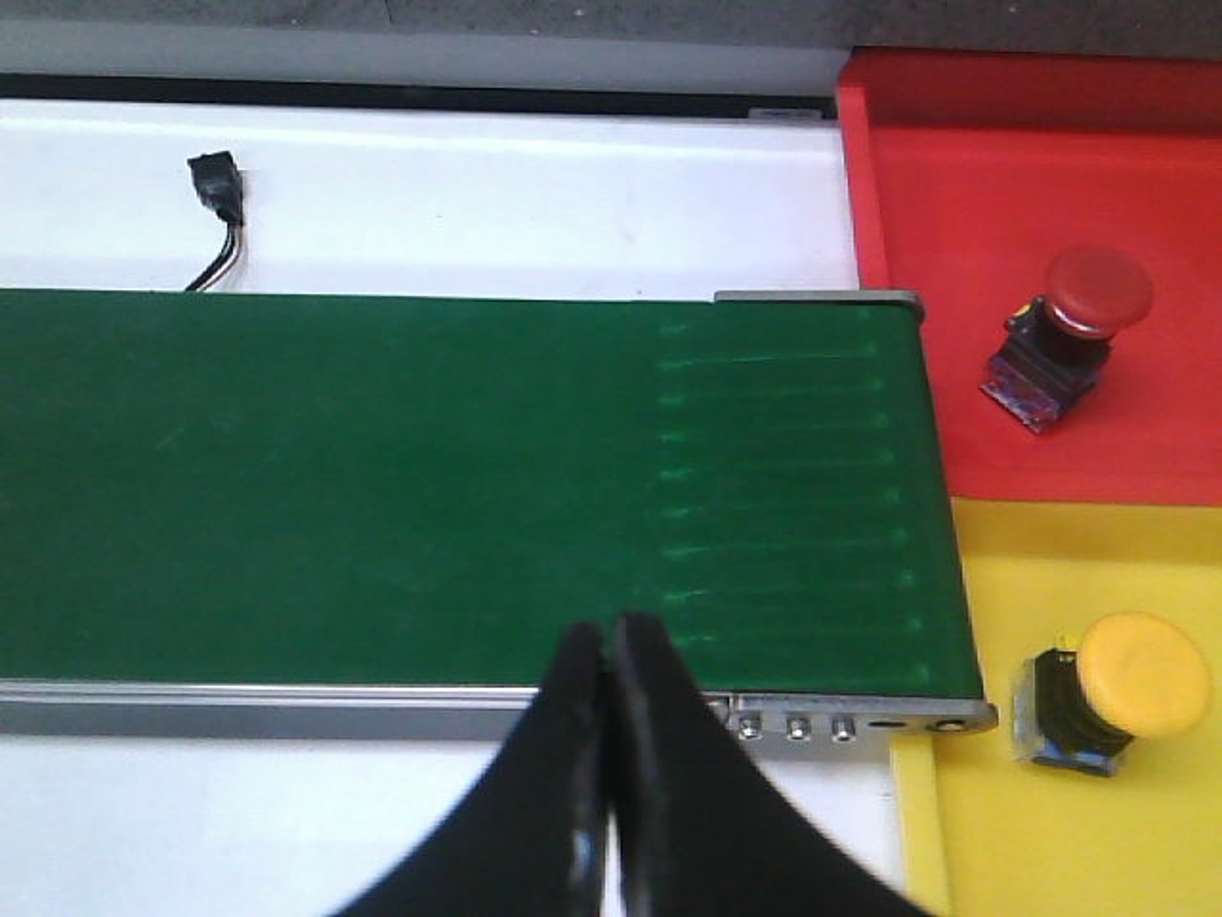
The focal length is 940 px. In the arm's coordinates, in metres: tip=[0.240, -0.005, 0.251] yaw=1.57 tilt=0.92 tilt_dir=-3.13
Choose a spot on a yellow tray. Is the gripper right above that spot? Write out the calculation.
Yellow tray: pixel (1007, 835)
Going straight down, the gripper lands at: (644, 910)
Gap right in the image ≈ 0.125 m
Gap up in the image ≈ 0.022 m
Image right, in the arm's axes = (cos(yaw), sin(yaw)) = (cos(1.57), sin(1.57)) = (0.001, 1.000)
Image up, in the arm's axes = (-sin(yaw), cos(yaw)) = (-1.000, 0.001)
Move = gap right × image right + gap up × image up = 0.125 × (0.001, 1.000) + 0.022 × (-1.000, 0.001) = (-0.022, 0.125) m
New position = tip + move = (0.240, -0.005) + (-0.022, 0.125) = (0.218, 0.120) m
Distance to move = √((-0.022)² + 0.125²) = 0.127 m
Lined up (within 0.02 m)? 0.127 ≥ 0.02, so no
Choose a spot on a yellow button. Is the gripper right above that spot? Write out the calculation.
Yellow button: pixel (1142, 673)
Going straight down, the gripper lands at: (644, 910)
Gap right in the image ≈ 0.147 m
Gap up in the image ≈ 0.053 m
Image right, in the arm's axes = (cos(yaw), sin(yaw)) = (cos(1.57), sin(1.57)) = (0.001, 1.000)
Image up, in the arm's axes = (-sin(yaw), cos(yaw)) = (-1.000, 0.001)
Move = gap right × image right + gap up × image up = 0.147 × (0.001, 1.000) + 0.053 × (-1.000, 0.001) = (-0.053, 0.147) m
New position = tip + move = (0.240, -0.005) + (-0.053, 0.147) = (0.187, 0.142) m
Distance to move = √((-0.053)² + 0.147²) = 0.156 m
Lined up (within 0.02 m)? 0.156 ≥ 0.02, so no
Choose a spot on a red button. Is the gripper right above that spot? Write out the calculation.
Red button: pixel (1100, 291)
Going straight down, the gripper lands at: (644, 910)
Gap right in the image ≈ 0.173 m
Gap up in the image ≈ 0.193 m
Image right, in the arm's axes = (cos(yaw), sin(yaw)) = (cos(1.57), sin(1.57)) = (0.001, 1.000)
Image up, in the arm's axes = (-sin(yaw), cos(yaw)) = (-1.000, 0.001)
Move = gap right × image right + gap up × image up = 0.173 × (0.001, 1.000) + 0.193 × (-1.000, 0.001) = (-0.193, 0.173) m
New position = tip + move = (0.240, -0.005) + (-0.193, 0.173) = (0.047, 0.168) m
Distance to move = √((-0.193)² + 0.173²) = 0.259 m
Lined up (within 0.02 m)? 0.259 ≥ 0.02, so no
